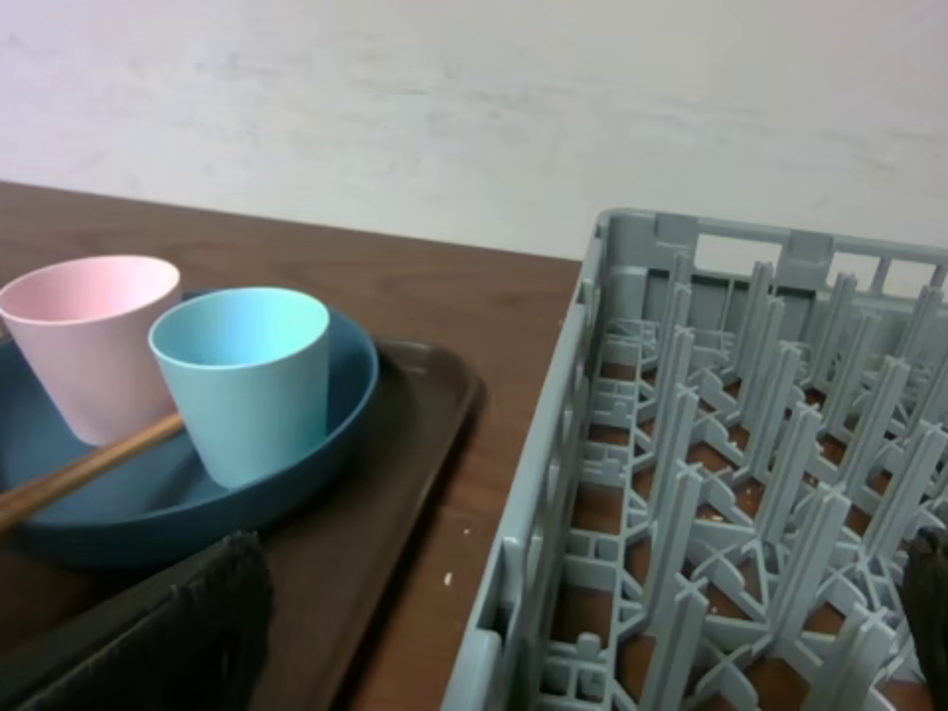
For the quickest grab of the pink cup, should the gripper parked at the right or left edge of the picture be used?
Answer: left
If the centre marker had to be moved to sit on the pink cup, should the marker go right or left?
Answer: left
